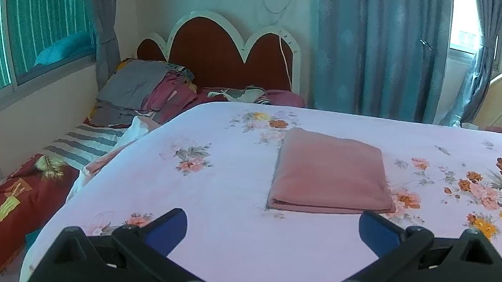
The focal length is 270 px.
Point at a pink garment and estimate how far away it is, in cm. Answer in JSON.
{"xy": [328, 173], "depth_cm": 61.5}
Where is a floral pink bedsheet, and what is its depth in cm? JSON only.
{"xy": [227, 178], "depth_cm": 61.0}
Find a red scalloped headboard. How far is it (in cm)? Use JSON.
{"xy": [223, 50], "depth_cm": 177.1}
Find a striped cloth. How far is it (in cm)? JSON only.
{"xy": [85, 146], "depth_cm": 144.8}
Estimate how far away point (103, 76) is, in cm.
175.7
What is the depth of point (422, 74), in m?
1.408
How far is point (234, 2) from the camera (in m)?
1.637
